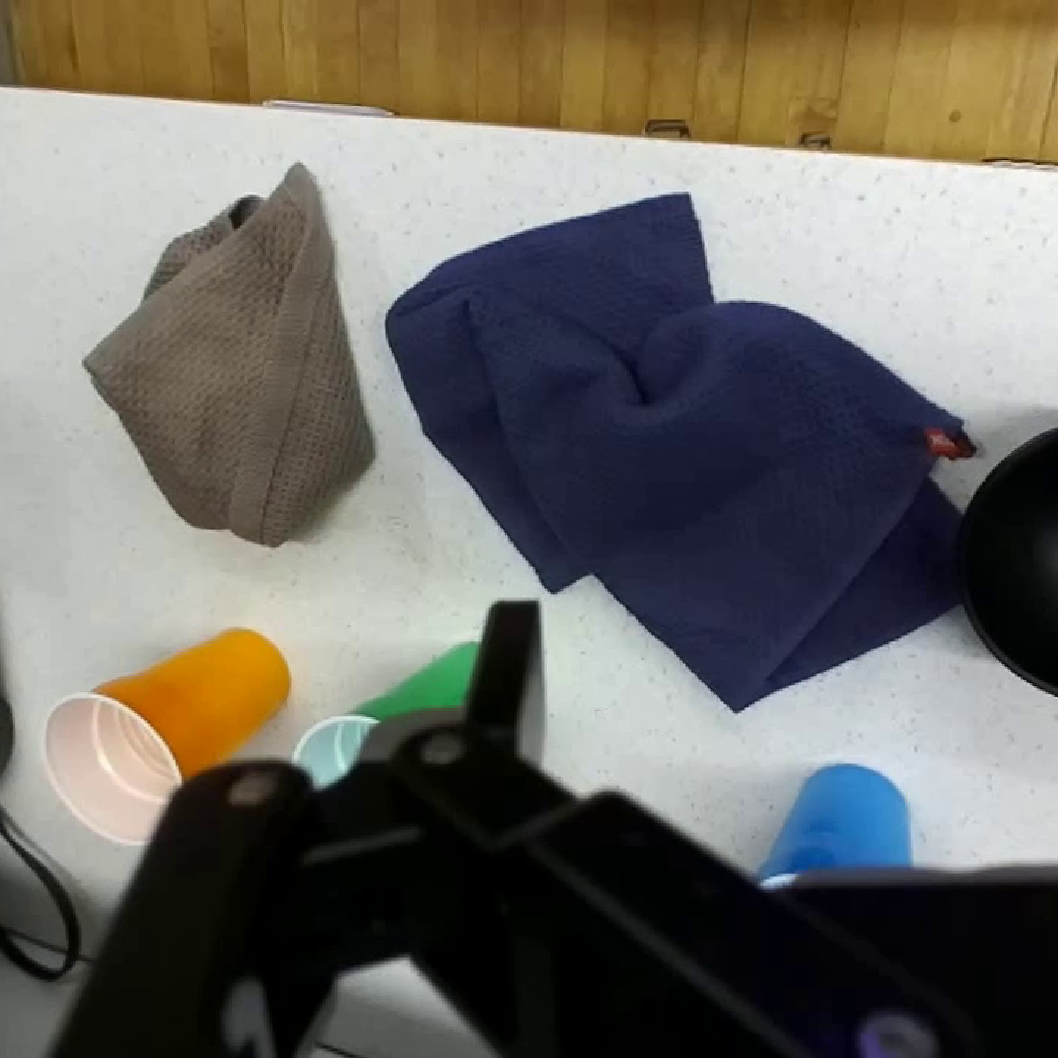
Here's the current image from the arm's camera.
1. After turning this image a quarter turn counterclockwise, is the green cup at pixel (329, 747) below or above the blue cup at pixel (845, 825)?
Below.
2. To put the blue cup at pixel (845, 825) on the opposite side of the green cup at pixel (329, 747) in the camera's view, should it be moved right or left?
Left.
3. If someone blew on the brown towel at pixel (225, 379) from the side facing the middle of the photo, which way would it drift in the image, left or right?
Left.
